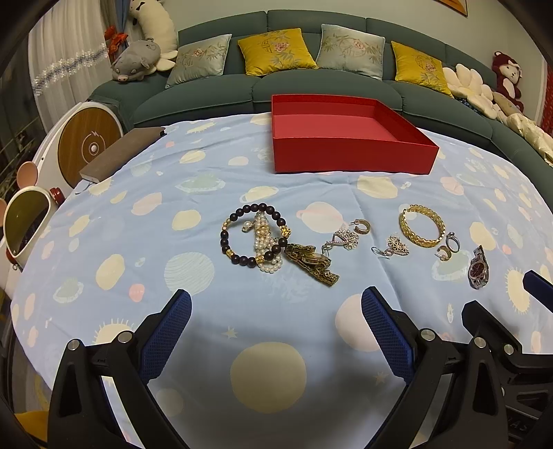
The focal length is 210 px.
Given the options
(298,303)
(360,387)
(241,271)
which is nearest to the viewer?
(360,387)

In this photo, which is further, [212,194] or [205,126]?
[205,126]

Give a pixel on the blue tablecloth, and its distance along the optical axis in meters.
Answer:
(145, 242), 0.202 meters

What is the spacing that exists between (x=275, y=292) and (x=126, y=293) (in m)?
0.144

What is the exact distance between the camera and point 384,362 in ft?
0.387

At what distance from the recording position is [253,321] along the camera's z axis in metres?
0.148

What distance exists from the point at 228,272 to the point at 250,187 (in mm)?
115

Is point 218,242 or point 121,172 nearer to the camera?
point 218,242

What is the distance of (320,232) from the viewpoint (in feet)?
0.656

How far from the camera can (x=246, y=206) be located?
20.1 cm

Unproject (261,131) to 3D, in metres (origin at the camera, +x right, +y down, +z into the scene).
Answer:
(-0.029, -0.183, 0.360)

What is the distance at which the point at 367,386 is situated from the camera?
10.8cm

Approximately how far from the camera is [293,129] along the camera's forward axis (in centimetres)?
35.9

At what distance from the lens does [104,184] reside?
0.295 m

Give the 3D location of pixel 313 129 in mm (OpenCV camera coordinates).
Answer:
(66, -189, 358)

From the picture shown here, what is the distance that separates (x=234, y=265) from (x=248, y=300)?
36 millimetres

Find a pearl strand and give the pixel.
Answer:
(264, 242)

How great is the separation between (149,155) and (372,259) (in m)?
0.412

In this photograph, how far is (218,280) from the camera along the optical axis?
0.562 ft
